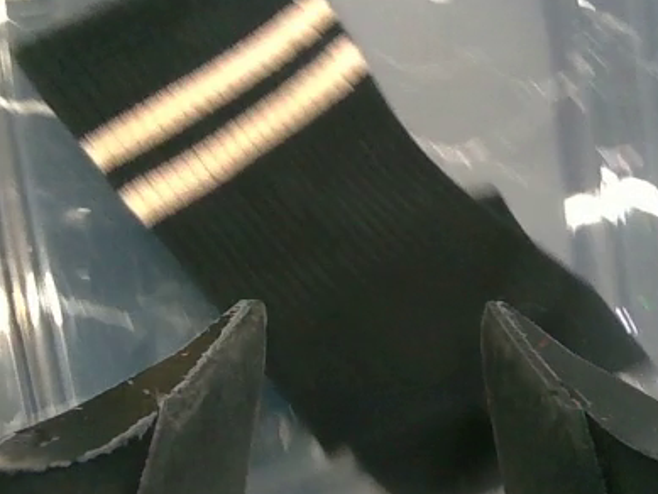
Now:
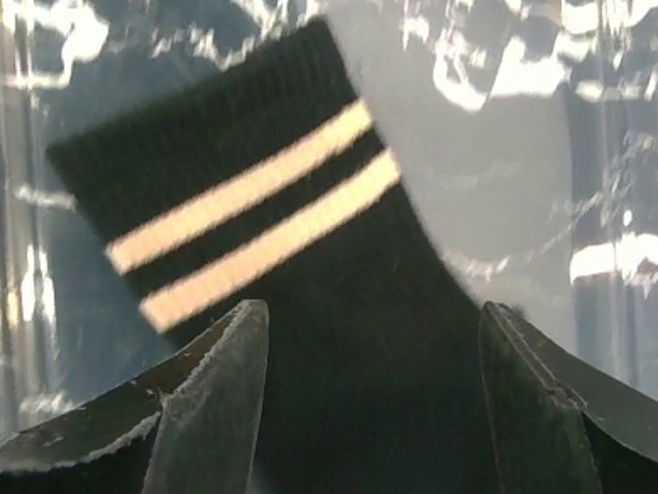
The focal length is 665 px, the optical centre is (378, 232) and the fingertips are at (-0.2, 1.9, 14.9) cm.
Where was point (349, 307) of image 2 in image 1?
[327, 194]
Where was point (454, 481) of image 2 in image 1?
[441, 349]
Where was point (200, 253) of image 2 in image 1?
[176, 149]
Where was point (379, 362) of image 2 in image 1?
[357, 240]
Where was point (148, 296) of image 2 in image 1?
[127, 188]
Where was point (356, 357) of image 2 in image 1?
[334, 237]
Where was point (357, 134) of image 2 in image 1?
[322, 29]
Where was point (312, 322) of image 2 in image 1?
[292, 208]
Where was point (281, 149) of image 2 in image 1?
[247, 46]
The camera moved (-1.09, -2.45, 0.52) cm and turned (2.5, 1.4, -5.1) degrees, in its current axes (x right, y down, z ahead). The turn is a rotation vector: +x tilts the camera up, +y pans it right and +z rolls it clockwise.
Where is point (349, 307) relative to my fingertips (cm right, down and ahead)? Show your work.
In image 1: (327, 194)
Lens distortion: small
Without the rotation = (327, 194) rotated by (-2.5, -1.4, 5.1) degrees = (313, 218)
Parallax in y = 218 - 307 = -89 px
Pixels from centre = 218 - 232 = -14 px
Depth = (focal length · move down - pixels from centre · move ahead) / parallax = (665 · (-2.45) - (-14) · 0.52) / (-89) = (-1629.25 - (-7.28)) / (-89) = -1621.97 / (-89) = 18.2 cm
Right of the camera = (x - centre x) · depth / focal length = (349 - 378) · 18.2 / 665 = -0.8 cm
Down from the camera = (y - centre y) · depth / focal length = (307 - 232) · 18.2 / 665 = 2.1 cm
From the fingertips = (right, down, depth) - fingertips = (-0.8, 2.1, 18.2) - (-0.2, 1.9, 14.9) = (-0.6, 0.2, 3.3) cm
Between the fingers? no
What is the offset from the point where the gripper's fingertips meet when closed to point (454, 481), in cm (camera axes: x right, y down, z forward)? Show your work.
In image 1: (441, 349)
Lens distortion: small
Without the rotation = (441, 349) rotated by (-2.5, -1.4, 5.1) degrees = (413, 383)
Parallax in y = 383 - 481 = -98 px
Pixels from centre = 383 - 232 = 151 px
Depth = (focal length · move down - pixels from centre · move ahead) / parallax = (665 · (-2.45) - 151 · 0.52) / (-98) = (-1629.25 - 78.52) / (-98) = -1707.77 / (-98) = 17.4 cm
Right of the camera = (x - centre x) · depth / focal length = (454 - 378) · 17.4 / 665 = 2.0 cm
Down from the camera = (y - centre y) · depth / focal length = (481 - 232) · 17.4 / 665 = 6.5 cm
From the fingertips = (right, down, depth) - fingertips = (2.0, 6.5, 17.4) - (-0.2, 1.9, 14.9) = (2.2, 4.6, 2.5) cm
Between the fingers? no
